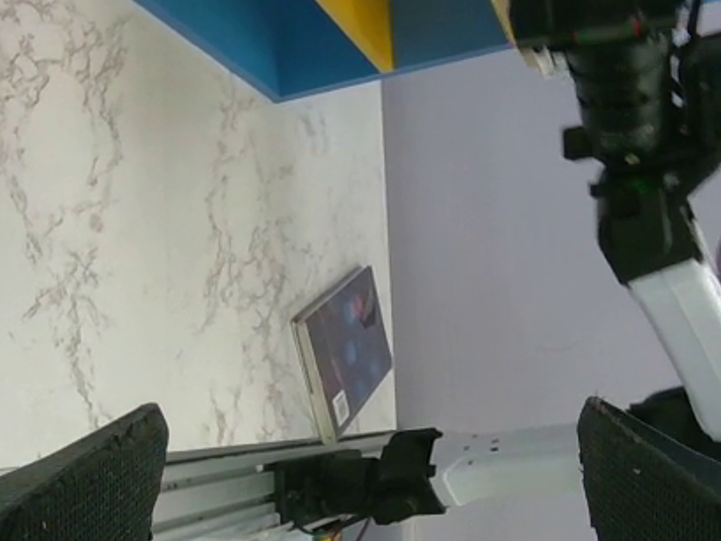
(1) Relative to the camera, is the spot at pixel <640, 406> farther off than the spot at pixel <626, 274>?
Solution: Yes.
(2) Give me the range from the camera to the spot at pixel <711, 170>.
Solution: Around 429 mm.
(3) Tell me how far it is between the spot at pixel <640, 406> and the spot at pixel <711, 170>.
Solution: Around 235 mm.
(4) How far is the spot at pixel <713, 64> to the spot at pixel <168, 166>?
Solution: Around 413 mm.
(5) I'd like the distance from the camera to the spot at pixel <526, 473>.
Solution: Around 650 mm.
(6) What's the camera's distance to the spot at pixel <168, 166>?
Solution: Around 594 mm.
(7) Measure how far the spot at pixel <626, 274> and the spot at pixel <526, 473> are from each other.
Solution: Around 262 mm.
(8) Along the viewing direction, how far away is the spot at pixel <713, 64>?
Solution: Around 400 mm.
